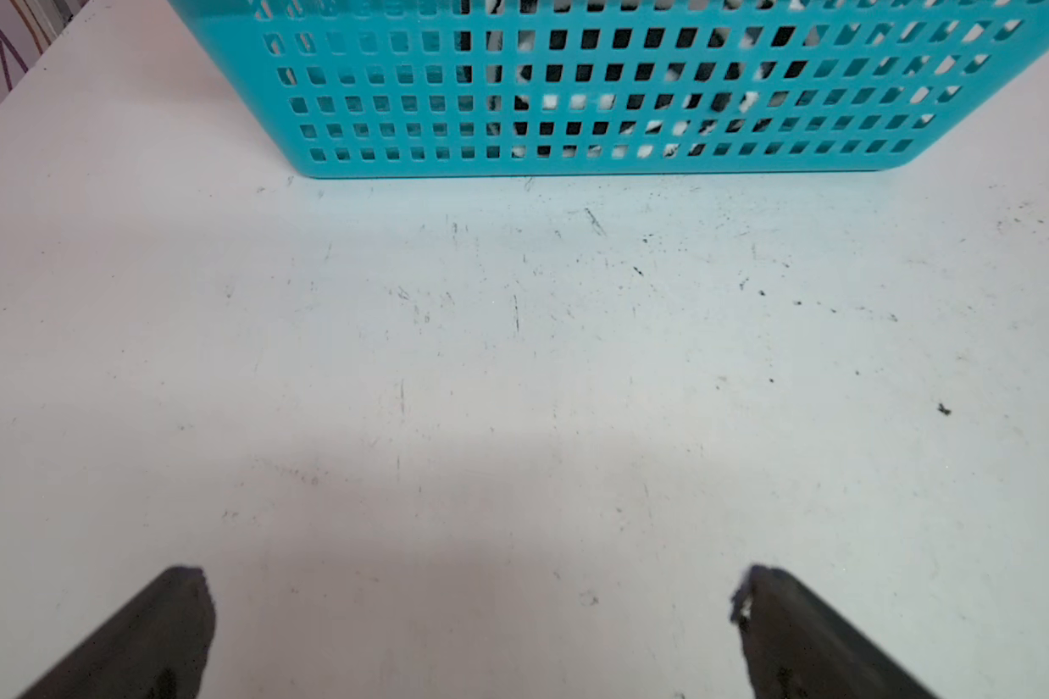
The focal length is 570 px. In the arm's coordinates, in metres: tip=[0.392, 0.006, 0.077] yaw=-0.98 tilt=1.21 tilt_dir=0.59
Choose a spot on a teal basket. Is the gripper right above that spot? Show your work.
Teal basket: at (413, 49)
Where the gripper would land: (472, 678)
Error right in the image ≈ -0.017 m
Error up in the image ≈ 0.156 m
Image right, in the arm's axes = (cos(yaw), sin(yaw)) = (cos(-0.98), sin(-0.98)) = (0.557, -0.830)
Image up, in the arm's axes = (-sin(yaw), cos(yaw)) = (0.830, 0.557)
Move = error right * image right + error up * image up = -0.017 * (0.557, -0.830) + 0.156 * (0.830, 0.557) = (0.120, 0.101) m
New position = tip + move = (0.392, 0.006) + (0.120, 0.101) = (0.512, 0.107) m
Length of the move = sqrt(0.120^2 + 0.101^2) = 0.157 m
Lined up (within 0.02 m)? 0.157 >= 0.02, so no
